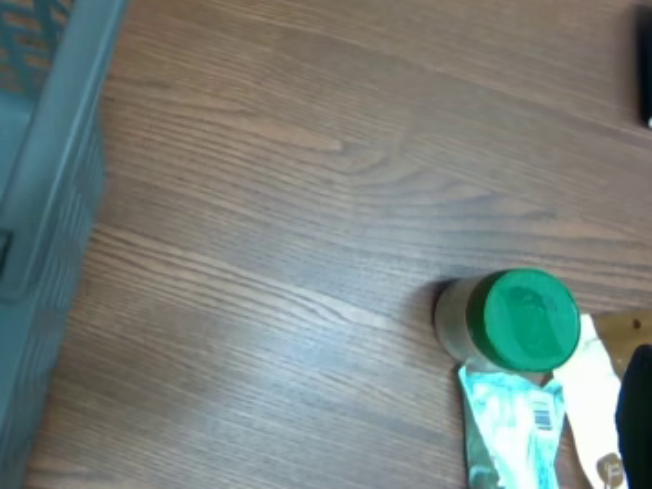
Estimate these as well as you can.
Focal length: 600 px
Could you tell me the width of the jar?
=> 0.061 m
